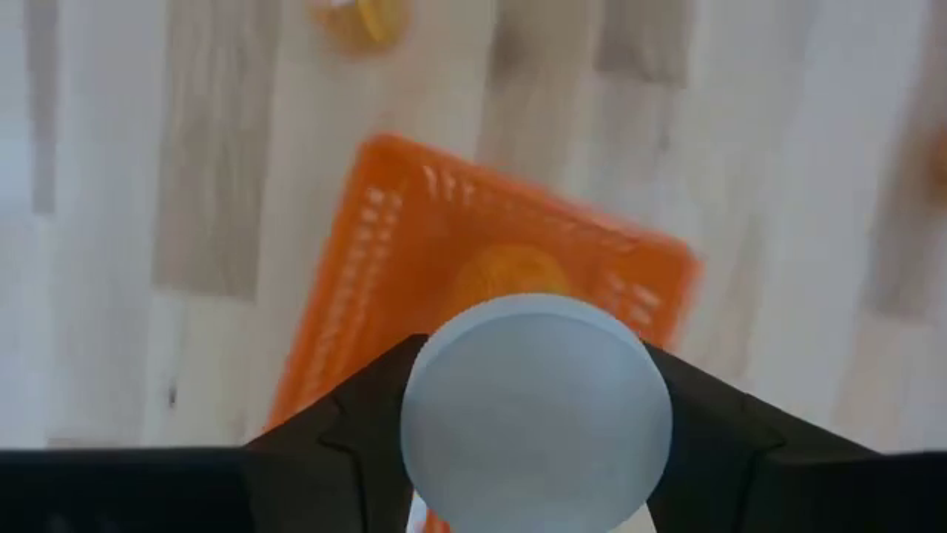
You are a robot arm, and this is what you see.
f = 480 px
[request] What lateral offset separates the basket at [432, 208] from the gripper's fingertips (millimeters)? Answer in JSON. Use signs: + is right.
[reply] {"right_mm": -28}
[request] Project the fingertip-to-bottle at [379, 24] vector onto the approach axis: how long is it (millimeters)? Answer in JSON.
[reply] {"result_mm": 114}
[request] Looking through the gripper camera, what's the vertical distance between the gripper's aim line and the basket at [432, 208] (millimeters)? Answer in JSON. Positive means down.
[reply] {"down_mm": -9}
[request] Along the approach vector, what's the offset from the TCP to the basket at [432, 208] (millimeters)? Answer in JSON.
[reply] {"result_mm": 101}
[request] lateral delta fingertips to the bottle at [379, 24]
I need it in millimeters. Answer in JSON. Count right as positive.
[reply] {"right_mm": -48}
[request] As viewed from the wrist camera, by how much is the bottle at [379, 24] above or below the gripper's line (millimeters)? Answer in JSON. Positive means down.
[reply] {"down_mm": -80}
